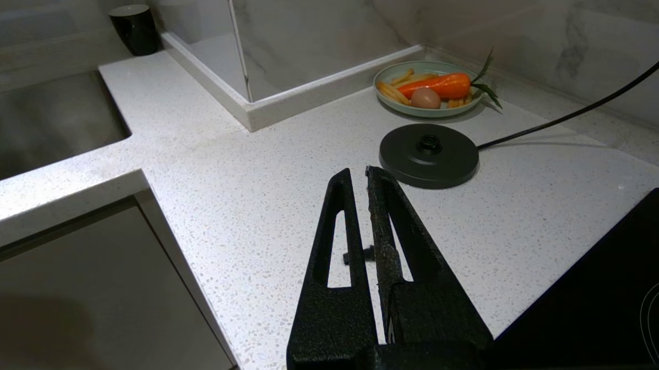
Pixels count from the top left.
Q: How far back from the lens is the hob seen at 616,297, in millimeters? Format: JSON
A: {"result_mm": 335}
Q: The counter seen at 247,198 is how far from the hob seen at 616,297, in millimeters? Format: JSON
A: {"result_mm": 423}
Q: How far away from the viewer does the surface at 225,317 sit, in millimeters? Format: JSON
A: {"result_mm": 348}
Q: What's the distance to the counter seen at 247,198 from the camera position, in millimeters? Format: JSON
A: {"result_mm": 474}
Q: quick q: the surface at 288,319 farther from cam than the surface at 279,190? Format: JSON
A: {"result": false}
Q: So how far away from us is the surface at 51,209 in this picture, in millimeters? Format: JSON
A: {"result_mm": 500}
